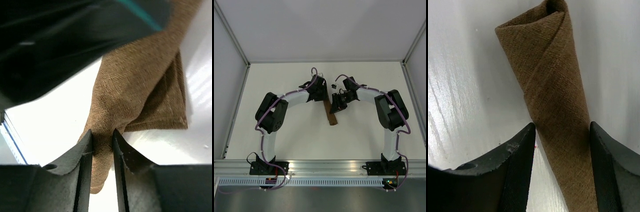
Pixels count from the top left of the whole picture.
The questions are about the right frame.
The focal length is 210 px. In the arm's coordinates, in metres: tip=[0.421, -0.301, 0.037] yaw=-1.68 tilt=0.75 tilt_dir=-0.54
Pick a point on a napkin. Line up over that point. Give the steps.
Napkin: at (549, 65)
Where the gripper would land: (560, 124)
Error right in the picture ≈ -0.011 m
Error up in the picture ≈ 0.042 m
Picture right, in the arm's axes = (cos(yaw), sin(yaw)) = (cos(-1.68), sin(-1.68)) = (-0.109, -0.994)
Picture up, in the arm's axes = (-sin(yaw), cos(yaw)) = (0.994, -0.109)
Move = error right × picture right + error up × picture up = -0.011 × (-0.109, -0.994) + 0.042 × (0.994, -0.109) = (0.043, 0.006) m
Target = tip + move = (0.421, -0.301) + (0.043, 0.006) = (0.464, -0.295) m
Length of the move = √(0.043² + 0.006²) = 0.043 m
Lined up already (within 0.02 m)? 0.043 ≥ 0.02, so no
